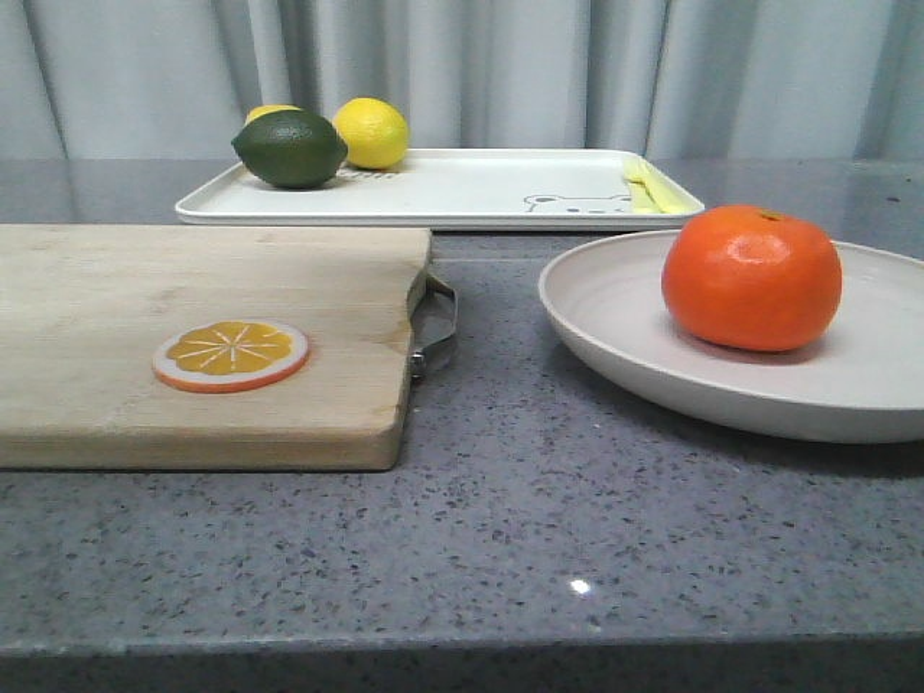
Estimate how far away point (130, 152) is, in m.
0.760
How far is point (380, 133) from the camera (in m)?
0.644
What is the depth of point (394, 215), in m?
0.480
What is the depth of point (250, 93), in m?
0.796
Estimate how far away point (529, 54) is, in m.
0.733
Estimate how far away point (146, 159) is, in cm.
76.0
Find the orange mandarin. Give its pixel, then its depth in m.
(741, 276), 0.280 m
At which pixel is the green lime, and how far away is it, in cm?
(288, 149), 57.3 cm
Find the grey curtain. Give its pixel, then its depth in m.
(81, 80), 0.738 m
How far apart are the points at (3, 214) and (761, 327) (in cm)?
78.5
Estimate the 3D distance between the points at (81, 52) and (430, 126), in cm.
36.7
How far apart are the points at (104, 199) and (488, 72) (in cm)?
44.8
